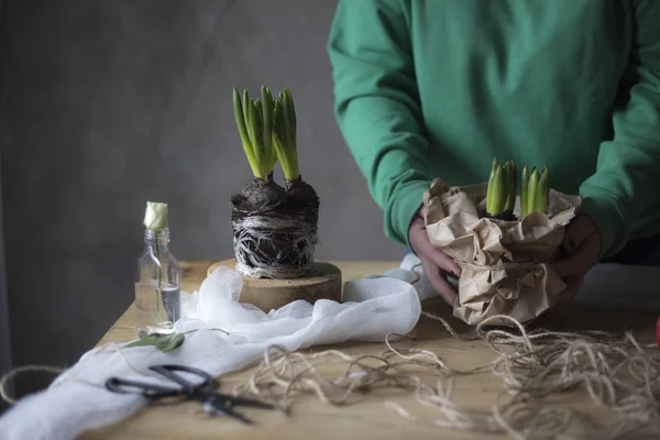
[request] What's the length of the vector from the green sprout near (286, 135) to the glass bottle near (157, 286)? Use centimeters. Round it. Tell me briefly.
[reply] I get 22 cm.
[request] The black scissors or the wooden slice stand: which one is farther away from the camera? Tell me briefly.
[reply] The wooden slice stand is farther.
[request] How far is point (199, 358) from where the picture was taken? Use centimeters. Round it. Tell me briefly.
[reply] 100 cm or so.
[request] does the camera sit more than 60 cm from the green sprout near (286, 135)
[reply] Yes
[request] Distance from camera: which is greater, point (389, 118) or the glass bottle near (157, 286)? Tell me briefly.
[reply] My answer is point (389, 118).
